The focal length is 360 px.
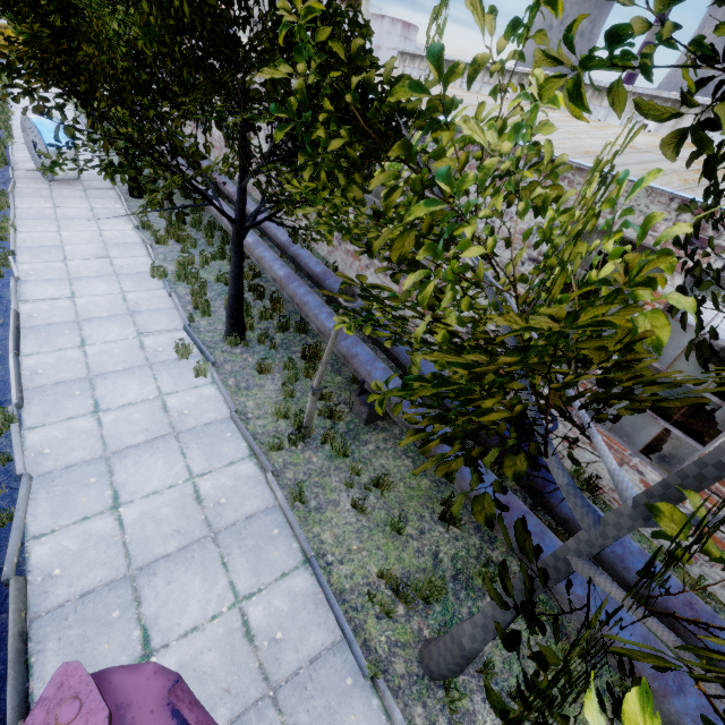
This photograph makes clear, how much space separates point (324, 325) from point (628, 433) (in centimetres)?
765

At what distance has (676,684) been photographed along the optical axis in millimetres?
3711

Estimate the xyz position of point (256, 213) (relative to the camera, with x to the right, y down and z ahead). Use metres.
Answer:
(-2.14, -3.01, 7.33)

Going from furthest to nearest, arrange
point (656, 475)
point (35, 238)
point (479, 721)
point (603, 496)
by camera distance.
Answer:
point (35, 238)
point (603, 496)
point (656, 475)
point (479, 721)

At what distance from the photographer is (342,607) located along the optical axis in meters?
4.75

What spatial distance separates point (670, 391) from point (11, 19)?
823 inches

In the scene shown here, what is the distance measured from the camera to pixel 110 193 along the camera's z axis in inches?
549

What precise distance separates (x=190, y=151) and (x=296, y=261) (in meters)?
4.06

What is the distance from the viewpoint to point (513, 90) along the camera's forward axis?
1.67m

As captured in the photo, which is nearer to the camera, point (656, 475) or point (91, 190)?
point (656, 475)

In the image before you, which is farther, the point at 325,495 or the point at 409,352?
the point at 325,495

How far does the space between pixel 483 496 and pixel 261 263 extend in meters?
8.64

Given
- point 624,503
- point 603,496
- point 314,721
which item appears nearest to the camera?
point 624,503

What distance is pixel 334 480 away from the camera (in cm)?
620

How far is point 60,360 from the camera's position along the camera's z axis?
23.1 feet

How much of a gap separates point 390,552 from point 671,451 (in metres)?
7.49

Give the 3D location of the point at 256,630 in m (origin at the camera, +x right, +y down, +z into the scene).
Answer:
(-1.28, 3.24, 4.39)

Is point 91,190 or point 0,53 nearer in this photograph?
point 0,53

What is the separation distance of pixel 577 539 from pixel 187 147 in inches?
305

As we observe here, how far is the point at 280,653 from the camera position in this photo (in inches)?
168

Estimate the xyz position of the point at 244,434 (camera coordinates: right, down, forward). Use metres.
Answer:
(-2.10, 1.28, 6.43)

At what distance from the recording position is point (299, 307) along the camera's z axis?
328 inches

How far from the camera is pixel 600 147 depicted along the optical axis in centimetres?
722
